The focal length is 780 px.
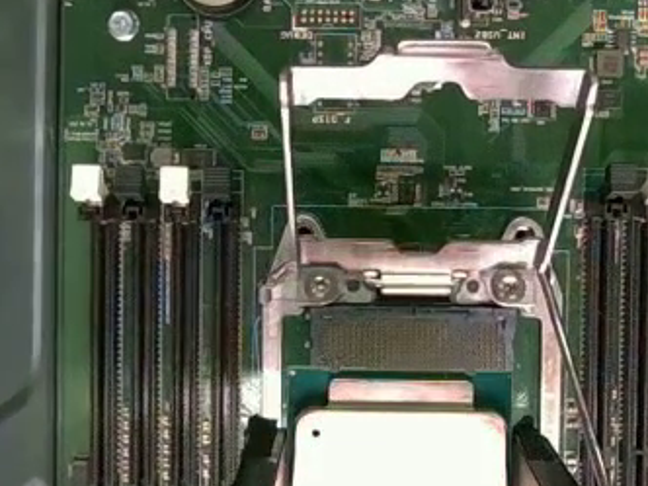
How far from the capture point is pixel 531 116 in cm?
19.3

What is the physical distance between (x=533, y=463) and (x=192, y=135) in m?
0.113

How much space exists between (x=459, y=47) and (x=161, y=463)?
0.421 feet

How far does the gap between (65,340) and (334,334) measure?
83 millimetres

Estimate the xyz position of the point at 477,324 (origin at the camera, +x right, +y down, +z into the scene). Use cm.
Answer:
(3.0, 1.6, 15.3)

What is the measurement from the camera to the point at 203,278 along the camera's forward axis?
19.7 cm

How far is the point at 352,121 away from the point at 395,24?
0.027m

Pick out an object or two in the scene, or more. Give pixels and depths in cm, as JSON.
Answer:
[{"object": "socket", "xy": [405, 336], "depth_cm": 15.2}, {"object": "cover", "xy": [434, 59], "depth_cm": 14.3}]

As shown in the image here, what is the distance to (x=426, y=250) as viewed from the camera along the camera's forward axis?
19.4 centimetres

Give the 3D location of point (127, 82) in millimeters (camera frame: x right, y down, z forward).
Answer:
(-50, -41, 196)

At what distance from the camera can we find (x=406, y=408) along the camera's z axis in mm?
150

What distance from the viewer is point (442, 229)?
196 millimetres

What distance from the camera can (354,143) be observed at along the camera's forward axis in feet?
0.640

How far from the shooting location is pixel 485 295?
0.628 feet

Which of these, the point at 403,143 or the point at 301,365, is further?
the point at 403,143

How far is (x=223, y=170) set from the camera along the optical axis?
0.592 ft

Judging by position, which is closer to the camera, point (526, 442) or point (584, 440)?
point (526, 442)
